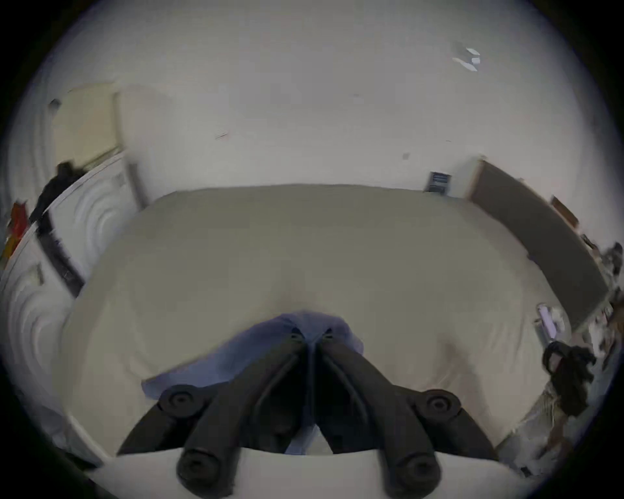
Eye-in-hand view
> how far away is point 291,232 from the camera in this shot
572 mm
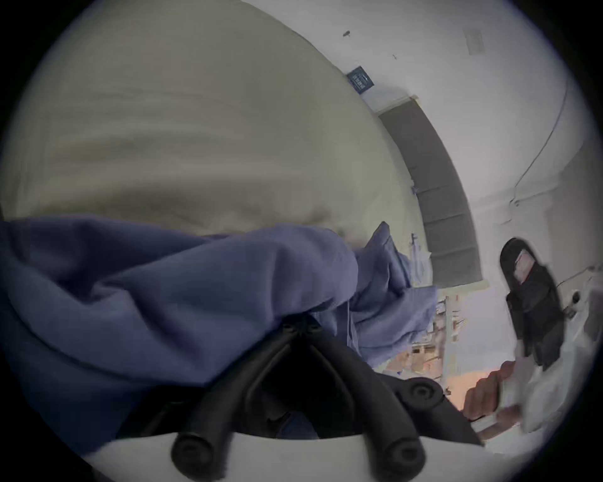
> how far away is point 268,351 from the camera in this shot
70 mm
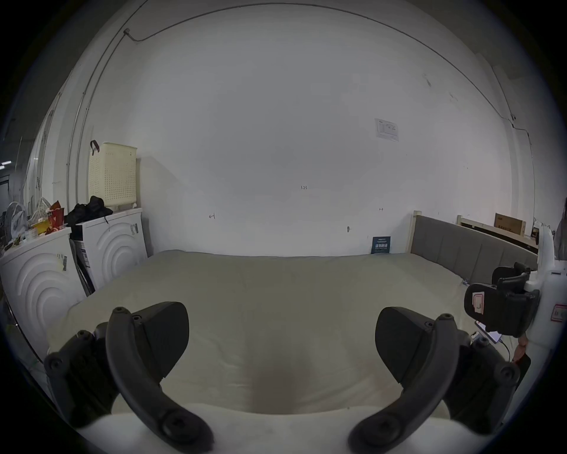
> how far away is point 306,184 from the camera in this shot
1078 mm
